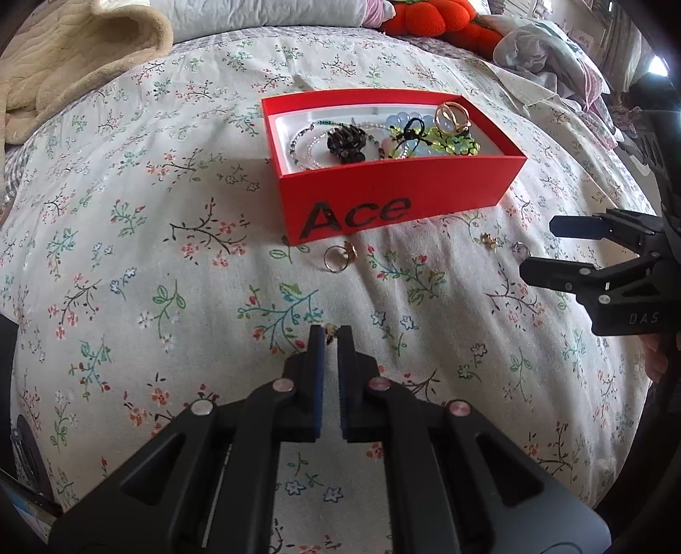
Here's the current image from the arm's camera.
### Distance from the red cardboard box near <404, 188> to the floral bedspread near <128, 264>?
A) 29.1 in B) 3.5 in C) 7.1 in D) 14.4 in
C

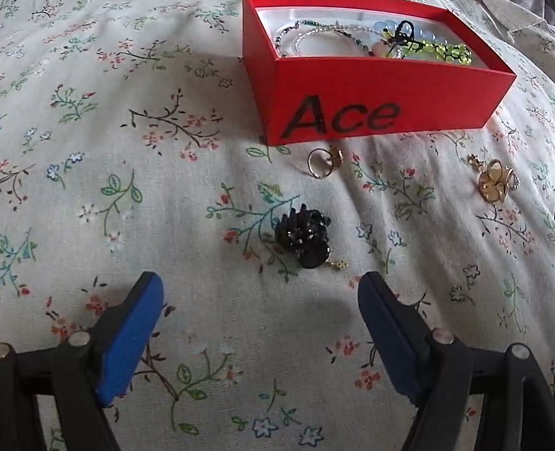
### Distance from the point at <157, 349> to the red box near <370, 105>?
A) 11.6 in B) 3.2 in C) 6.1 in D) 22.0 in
C

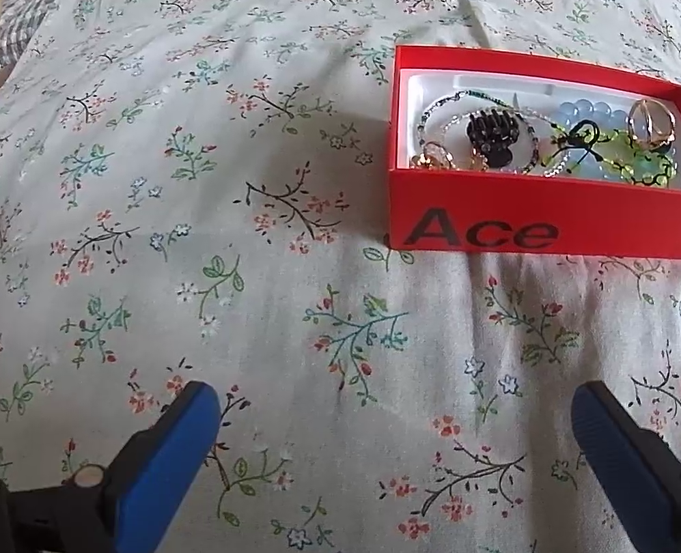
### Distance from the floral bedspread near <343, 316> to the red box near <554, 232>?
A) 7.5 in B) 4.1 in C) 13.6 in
B

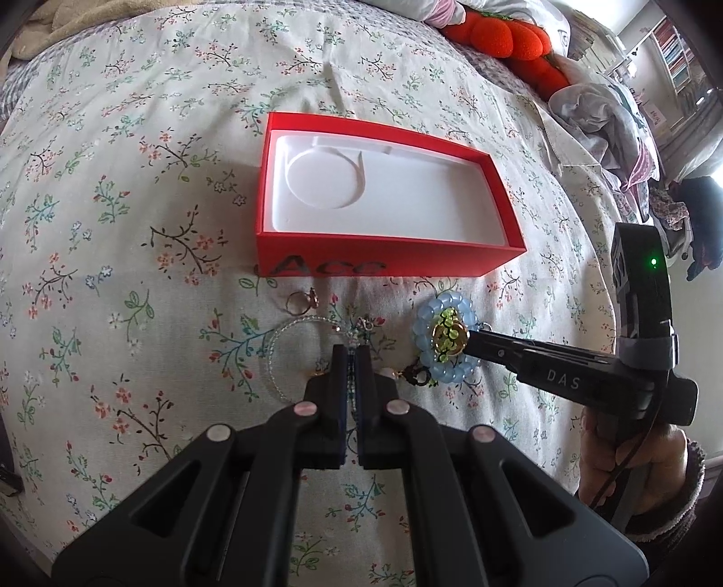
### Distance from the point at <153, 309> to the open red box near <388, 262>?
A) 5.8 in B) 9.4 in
A

